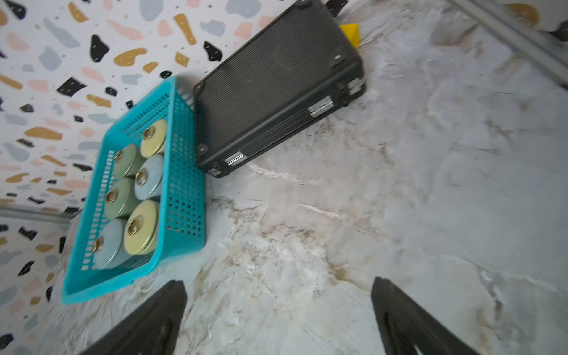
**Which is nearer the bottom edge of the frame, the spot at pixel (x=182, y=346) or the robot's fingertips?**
the spot at pixel (x=182, y=346)

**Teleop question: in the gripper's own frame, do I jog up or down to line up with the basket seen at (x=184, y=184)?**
down

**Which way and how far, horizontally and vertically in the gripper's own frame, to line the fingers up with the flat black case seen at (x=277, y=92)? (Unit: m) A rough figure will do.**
0.01 meters left, 0.06 meters up

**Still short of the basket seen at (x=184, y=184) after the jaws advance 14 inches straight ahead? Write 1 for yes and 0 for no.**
0

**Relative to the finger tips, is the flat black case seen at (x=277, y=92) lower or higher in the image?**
higher

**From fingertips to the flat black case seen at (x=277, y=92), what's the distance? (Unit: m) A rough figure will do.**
0.27 meters

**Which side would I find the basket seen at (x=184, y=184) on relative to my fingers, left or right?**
left

